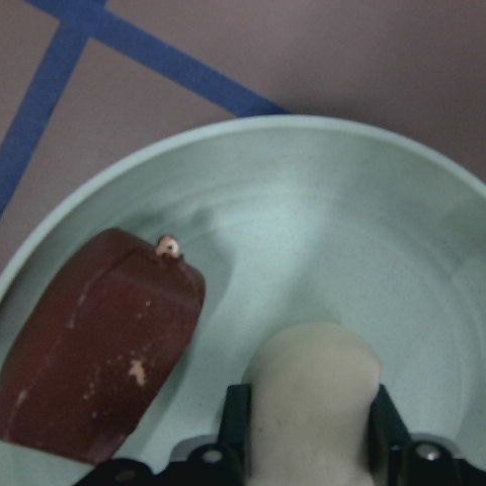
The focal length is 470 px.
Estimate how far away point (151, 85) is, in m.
0.154
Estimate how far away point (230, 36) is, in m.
0.155
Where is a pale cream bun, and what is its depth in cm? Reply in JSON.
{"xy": [316, 389], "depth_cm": 13.6}
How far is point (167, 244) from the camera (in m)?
0.128
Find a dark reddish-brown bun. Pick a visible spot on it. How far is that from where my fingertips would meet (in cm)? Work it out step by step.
Where the fingertips would meet: pixel (305, 412), depth ≈ 16.0 cm
Dark reddish-brown bun: pixel (95, 366), depth ≈ 11.8 cm
Ahead = object depth − fingertip depth = 11.8 − 16.0 = -4.2 cm
Right of the fingertips ≈ -5.6 cm
Down from the fingertips ≈ -2.7 cm
Distance = √(ahead² + right² + down²) = √((-4.2)² + (-5.6)² + (-2.7)²) = 7.5 cm
